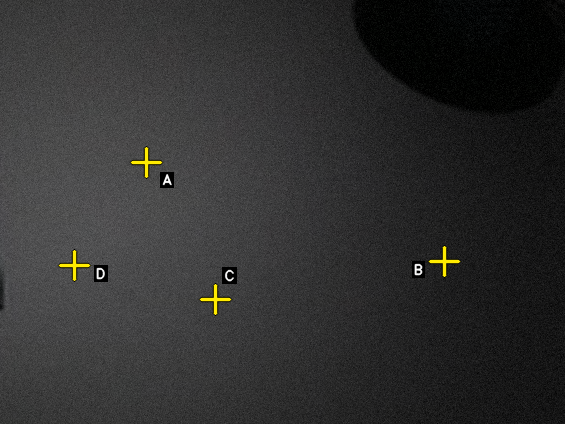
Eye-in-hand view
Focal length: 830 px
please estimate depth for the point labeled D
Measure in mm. 220
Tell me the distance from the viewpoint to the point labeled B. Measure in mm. 245
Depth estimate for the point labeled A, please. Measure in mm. 246
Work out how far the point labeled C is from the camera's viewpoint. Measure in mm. 222
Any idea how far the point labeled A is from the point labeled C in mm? 50
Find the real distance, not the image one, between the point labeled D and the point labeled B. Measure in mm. 105
